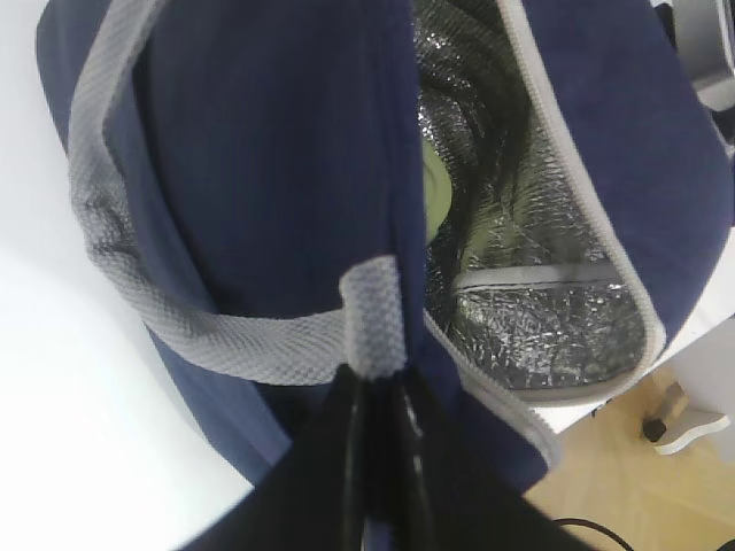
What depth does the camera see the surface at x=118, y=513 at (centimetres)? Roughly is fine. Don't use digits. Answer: Twenty-six centimetres
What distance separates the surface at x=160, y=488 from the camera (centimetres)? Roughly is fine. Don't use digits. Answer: Twenty-seven centimetres
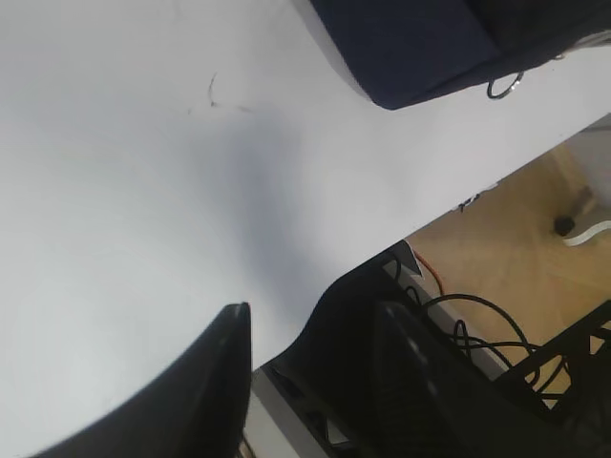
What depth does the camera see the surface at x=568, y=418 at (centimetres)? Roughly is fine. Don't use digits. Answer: Fifty-two centimetres
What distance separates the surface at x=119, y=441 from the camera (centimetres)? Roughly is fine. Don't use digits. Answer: Six centimetres
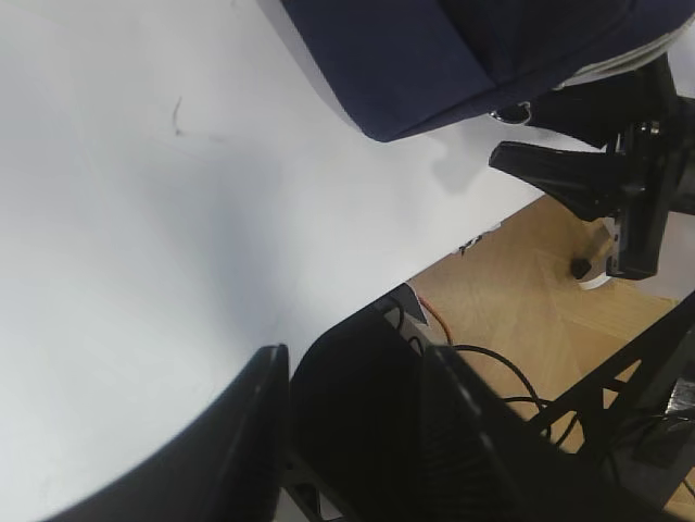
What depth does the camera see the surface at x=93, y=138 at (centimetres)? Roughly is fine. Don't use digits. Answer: Twenty-eight centimetres
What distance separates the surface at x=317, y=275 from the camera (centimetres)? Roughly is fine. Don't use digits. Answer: Thirty-four centimetres
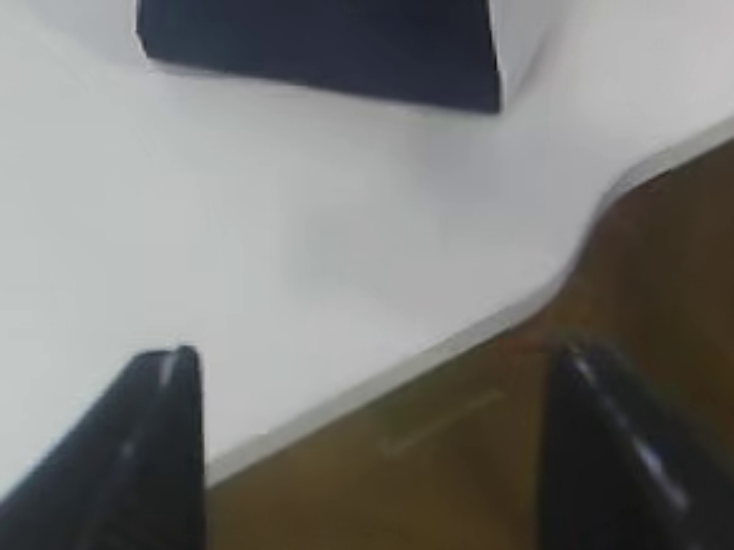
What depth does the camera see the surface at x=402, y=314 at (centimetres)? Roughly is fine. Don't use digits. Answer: Forty centimetres
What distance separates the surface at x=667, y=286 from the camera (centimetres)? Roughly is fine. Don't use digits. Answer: One hundred thirty-two centimetres
